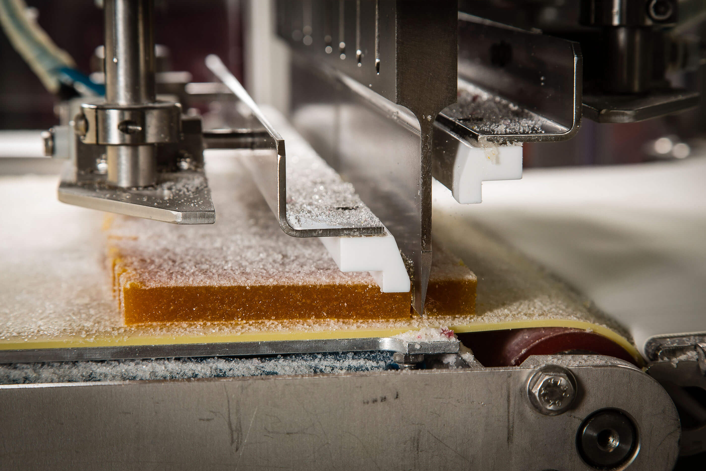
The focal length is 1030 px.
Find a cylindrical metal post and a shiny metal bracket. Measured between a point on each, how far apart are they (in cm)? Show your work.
Cylindrical metal post: pixel (130, 165), depth ~ 38.3 cm
Shiny metal bracket: pixel (276, 176), depth ~ 33.5 cm
Gap across the image ~ 5.8 cm
Depth gap = 38.3 - 33.5 = 4.8 cm
Straight-line distance = sqrt(gap across the image**2 + depth gap**2) = sqrt(5.8**2 + 4.8**2) = 7.5 cm
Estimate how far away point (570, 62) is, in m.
0.344
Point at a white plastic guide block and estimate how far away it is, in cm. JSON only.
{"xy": [371, 259], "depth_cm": 34.3}
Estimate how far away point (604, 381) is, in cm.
33.0
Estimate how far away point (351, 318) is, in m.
0.356
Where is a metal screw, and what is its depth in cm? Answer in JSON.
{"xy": [551, 390], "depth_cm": 32.4}
